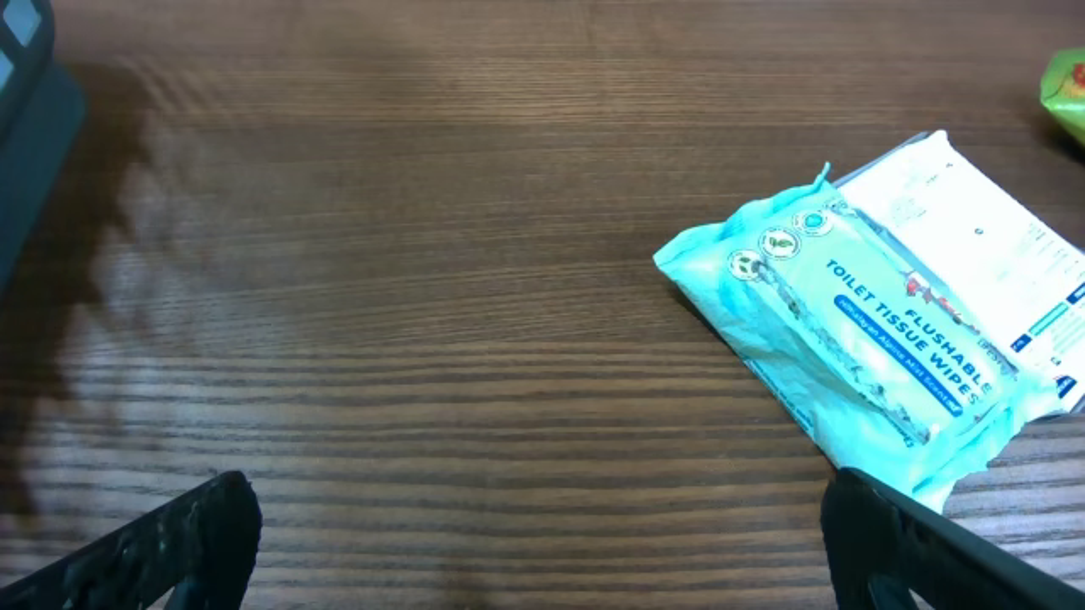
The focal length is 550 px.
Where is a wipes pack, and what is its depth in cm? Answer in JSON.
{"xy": [906, 390], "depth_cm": 17.5}
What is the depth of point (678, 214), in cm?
25.2
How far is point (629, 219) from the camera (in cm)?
24.9
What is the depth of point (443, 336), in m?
0.21
